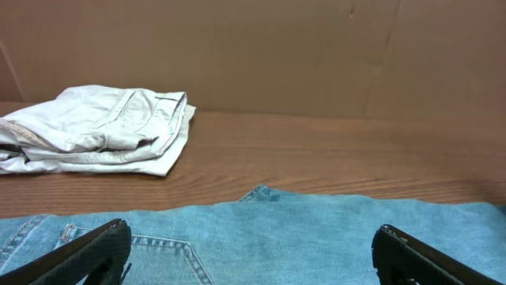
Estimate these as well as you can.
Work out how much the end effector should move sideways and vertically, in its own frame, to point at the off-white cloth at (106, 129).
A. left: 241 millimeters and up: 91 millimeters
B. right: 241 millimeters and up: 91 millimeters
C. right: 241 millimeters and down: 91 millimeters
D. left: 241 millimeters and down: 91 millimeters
D
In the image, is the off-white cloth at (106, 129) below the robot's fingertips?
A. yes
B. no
B
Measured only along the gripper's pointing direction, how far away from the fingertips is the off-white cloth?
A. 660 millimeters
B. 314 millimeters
B
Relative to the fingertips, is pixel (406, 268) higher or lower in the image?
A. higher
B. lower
B
